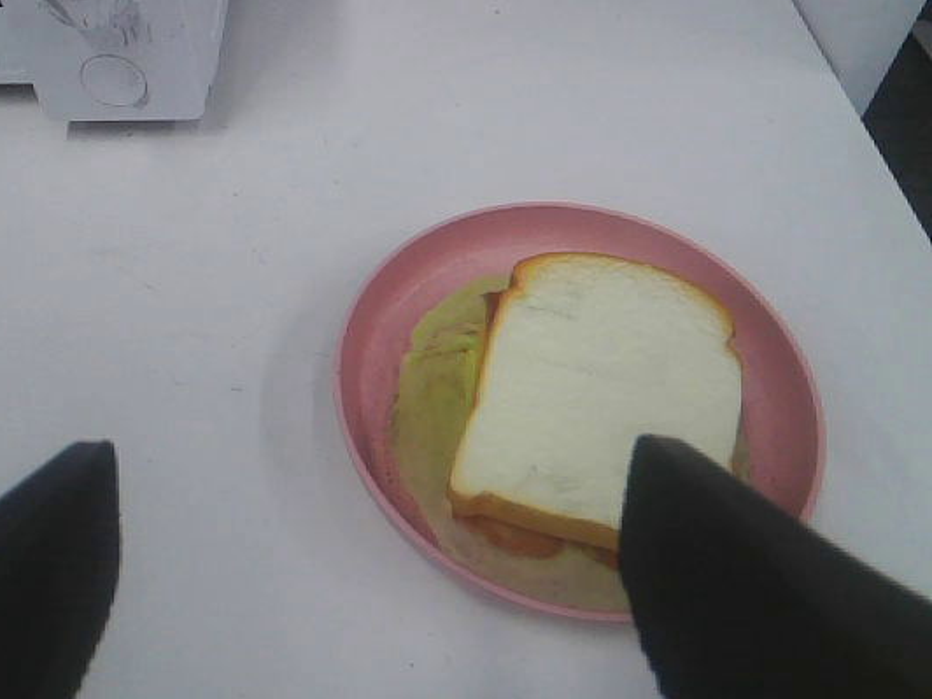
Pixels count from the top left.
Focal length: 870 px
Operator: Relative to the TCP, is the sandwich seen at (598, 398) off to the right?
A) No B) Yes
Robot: B
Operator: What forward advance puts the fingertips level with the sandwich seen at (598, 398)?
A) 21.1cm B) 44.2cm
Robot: A
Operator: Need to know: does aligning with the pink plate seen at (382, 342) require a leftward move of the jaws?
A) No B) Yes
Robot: A
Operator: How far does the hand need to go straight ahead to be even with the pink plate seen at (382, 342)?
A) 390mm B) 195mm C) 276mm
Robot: C
